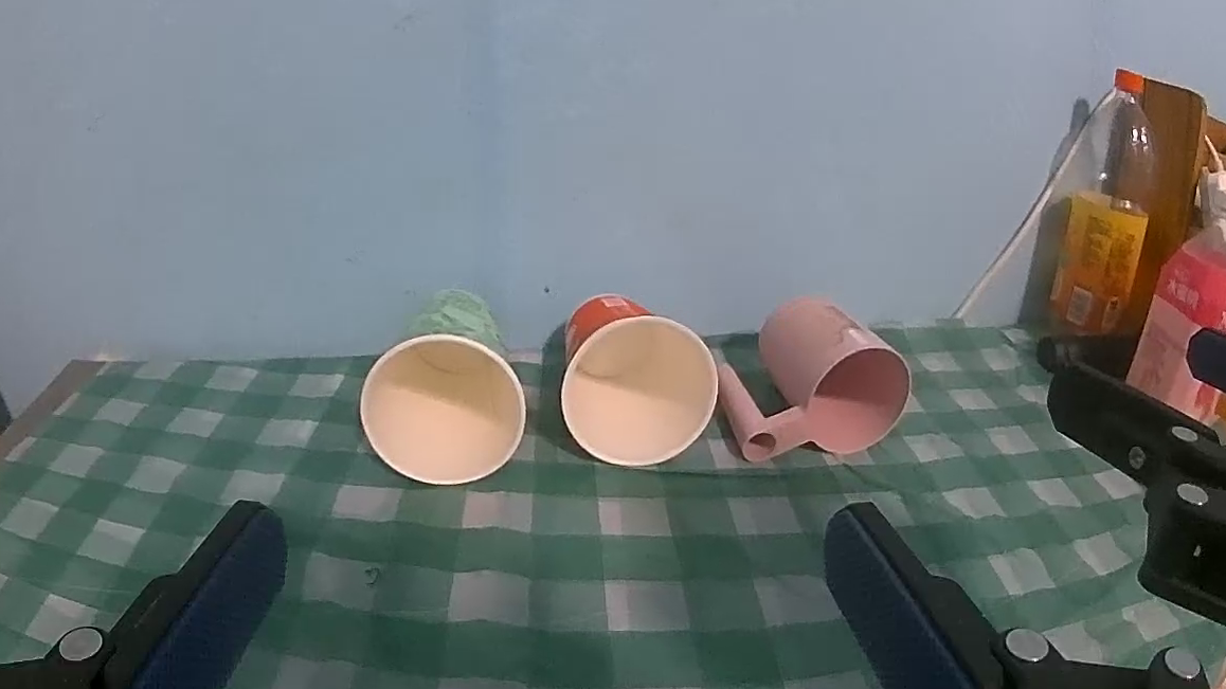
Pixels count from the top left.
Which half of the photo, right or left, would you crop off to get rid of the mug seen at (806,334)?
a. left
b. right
b.
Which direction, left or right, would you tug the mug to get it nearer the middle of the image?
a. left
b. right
a.
